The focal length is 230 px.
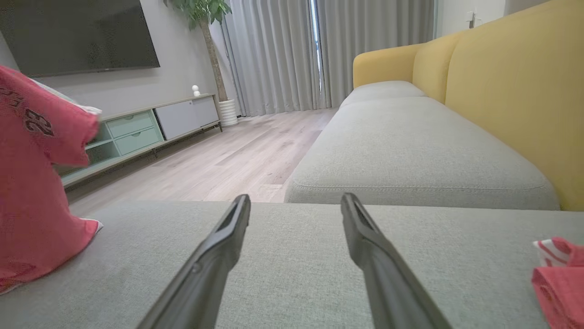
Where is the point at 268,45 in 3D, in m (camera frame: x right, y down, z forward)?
(-0.349, -2.064, 3.330)

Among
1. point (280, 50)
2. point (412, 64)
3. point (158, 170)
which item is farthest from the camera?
point (280, 50)

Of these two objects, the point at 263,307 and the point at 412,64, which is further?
the point at 412,64

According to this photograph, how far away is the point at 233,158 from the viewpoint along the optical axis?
74.08 inches

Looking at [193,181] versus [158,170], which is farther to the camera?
[158,170]

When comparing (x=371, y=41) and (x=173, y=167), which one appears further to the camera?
(x=371, y=41)

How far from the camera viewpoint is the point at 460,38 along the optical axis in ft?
3.608

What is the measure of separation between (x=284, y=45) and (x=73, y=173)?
9.723 ft

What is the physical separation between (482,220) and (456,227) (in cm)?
4.2

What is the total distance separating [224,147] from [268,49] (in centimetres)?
200.4

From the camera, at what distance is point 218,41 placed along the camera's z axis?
3.390 metres

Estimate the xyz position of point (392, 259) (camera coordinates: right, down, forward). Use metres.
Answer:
(0.031, 0.024, 0.070)

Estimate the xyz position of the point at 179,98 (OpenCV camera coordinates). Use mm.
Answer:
(-1396, -1044, 2749)

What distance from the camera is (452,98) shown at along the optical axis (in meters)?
1.097

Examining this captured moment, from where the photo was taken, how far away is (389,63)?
223.7cm

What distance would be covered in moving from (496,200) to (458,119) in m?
0.463

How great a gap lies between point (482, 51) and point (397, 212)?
0.886 meters

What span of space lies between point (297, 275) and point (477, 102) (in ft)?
3.215

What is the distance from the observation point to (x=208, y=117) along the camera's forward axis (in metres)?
2.737

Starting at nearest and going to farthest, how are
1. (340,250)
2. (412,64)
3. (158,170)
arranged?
1. (340,250)
2. (158,170)
3. (412,64)

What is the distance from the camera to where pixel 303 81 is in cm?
340.3

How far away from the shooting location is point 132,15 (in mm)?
2075

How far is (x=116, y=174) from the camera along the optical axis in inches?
78.22
